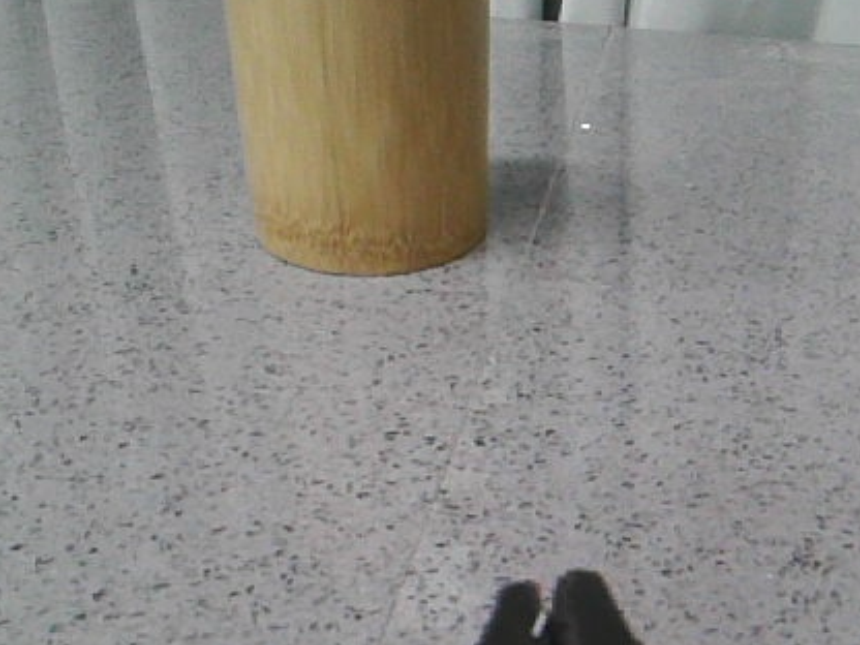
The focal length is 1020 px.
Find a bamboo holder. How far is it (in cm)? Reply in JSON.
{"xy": [356, 3], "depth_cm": 27.6}
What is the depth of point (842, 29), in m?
0.651
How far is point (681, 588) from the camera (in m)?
0.210
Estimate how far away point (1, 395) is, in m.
0.258
